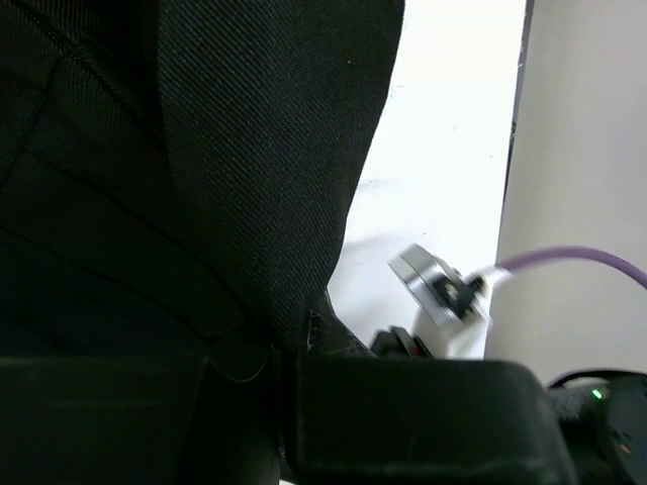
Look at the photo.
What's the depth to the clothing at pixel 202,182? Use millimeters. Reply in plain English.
The camera sees the clothing at pixel 202,182 at a depth of 95 mm.

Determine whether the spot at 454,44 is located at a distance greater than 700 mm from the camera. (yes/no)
No

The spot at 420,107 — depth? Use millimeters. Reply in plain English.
The spot at 420,107 is at a depth of 415 mm.

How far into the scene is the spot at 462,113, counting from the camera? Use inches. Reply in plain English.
From the viewpoint of this photo, the spot at 462,113 is 18.3 in away.

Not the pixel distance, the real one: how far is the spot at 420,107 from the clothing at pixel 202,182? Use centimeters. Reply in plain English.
The distance separating the spot at 420,107 and the clothing at pixel 202,182 is roughly 37.1 cm.

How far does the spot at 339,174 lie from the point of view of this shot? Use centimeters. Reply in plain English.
The spot at 339,174 lies at roughly 10.8 cm from the camera.

